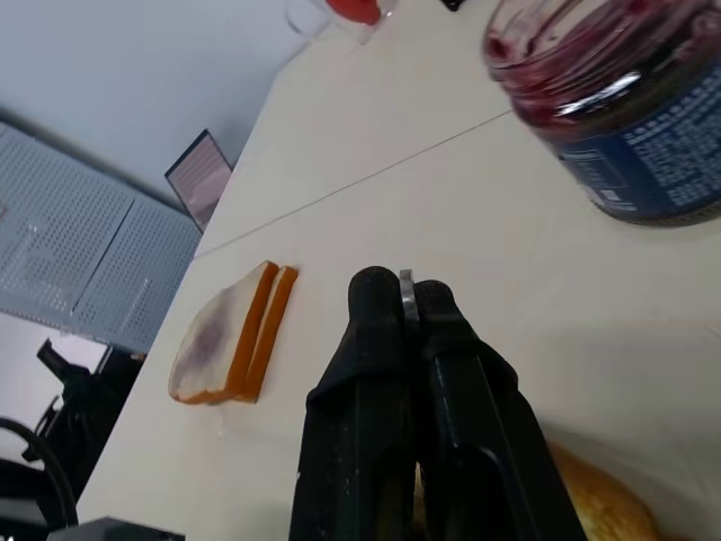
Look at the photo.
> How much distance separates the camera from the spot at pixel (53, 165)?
134.3 centimeters
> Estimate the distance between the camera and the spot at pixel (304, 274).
34.7 centimeters
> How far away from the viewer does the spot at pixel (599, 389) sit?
13.9 centimeters
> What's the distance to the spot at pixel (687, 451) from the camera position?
11.5 centimeters
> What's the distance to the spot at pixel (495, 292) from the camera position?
19.1 centimeters
